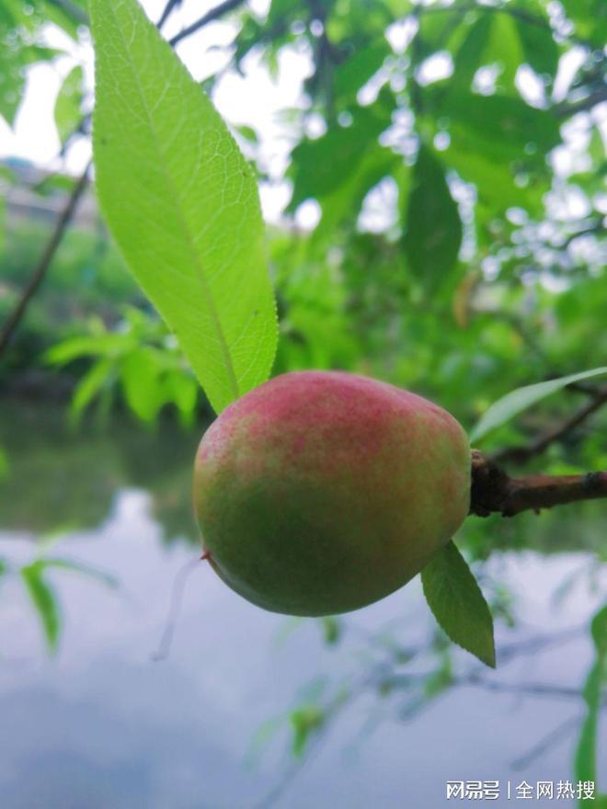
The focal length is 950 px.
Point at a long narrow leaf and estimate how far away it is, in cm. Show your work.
Position in the image: (459, 603)
Edge pixels: (436, 554), (492, 667)
Apparent size = √((492 − 436)² + (667 − 554)²) = 126 px
Actual size ≈ 2.2 cm
Depth = focal length × actual size ÷ apparent size = 950 × 2.2 ÷ 126 = 16.6 cm
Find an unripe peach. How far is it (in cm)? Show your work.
Position in the image: (329, 490)
Edge pixels: (200, 526), (467, 451)
Apparent size = √((467 − 200)² + (526 − 451)²) = 277 px
Actual size ≈ 4.4 cm
Depth = focal length × actual size ÷ apparent size = 950 × 4.4 ÷ 277 = 15.1 cm
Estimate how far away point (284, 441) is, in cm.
14.8
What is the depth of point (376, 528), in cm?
14.8
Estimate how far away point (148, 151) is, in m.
0.152
